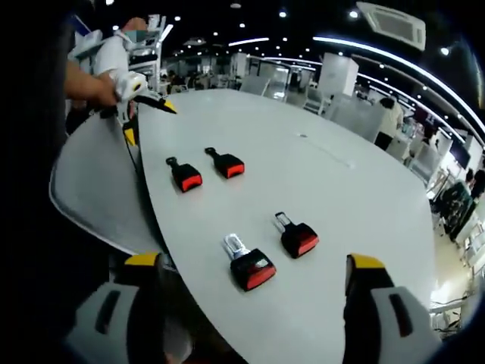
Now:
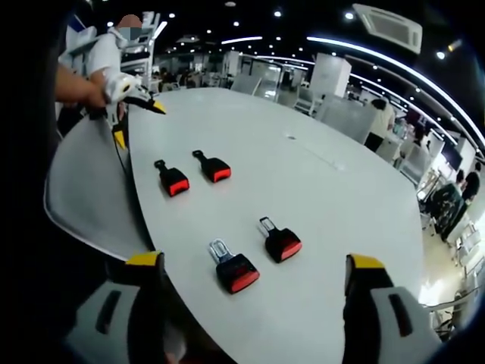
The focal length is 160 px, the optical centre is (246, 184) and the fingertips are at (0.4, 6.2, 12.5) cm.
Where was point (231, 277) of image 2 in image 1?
[246, 274]
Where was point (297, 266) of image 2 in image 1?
[314, 262]
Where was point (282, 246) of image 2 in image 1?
[299, 241]
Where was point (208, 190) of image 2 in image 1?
[221, 186]
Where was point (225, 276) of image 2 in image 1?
[240, 272]
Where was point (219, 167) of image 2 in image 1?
[232, 163]
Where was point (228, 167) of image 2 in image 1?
[241, 162]
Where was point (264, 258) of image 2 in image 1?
[280, 254]
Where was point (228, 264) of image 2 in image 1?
[243, 259]
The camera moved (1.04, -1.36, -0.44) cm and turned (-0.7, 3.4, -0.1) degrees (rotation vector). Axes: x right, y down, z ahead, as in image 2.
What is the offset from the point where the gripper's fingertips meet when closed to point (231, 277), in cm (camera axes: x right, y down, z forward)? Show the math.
In image 1: (246, 274)
Lens distortion: too large to triangulate
Depth ~ 18.8 cm
Right of the camera ~ -2.1 cm
Down from the camera ~ 12.5 cm
From the fingertips = (right, down, depth) - fingertips = (-2.1, 12.5, 18.8) - (0.4, 6.2, 12.5) = (-2.5, 6.3, 6.3) cm
Is that point where the fingertips would close? no
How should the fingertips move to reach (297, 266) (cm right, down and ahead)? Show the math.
In image 1: (314, 262)
Lens distortion: too large to triangulate
Depth ~ 23.4 cm
Right of the camera ~ 8.5 cm
Down from the camera ~ 13.7 cm
From the fingertips = (right, down, depth) - fingertips = (8.5, 13.7, 23.4) - (0.4, 6.2, 12.5) = (8.1, 7.5, 10.9) cm
Is that point where the fingertips would close? no
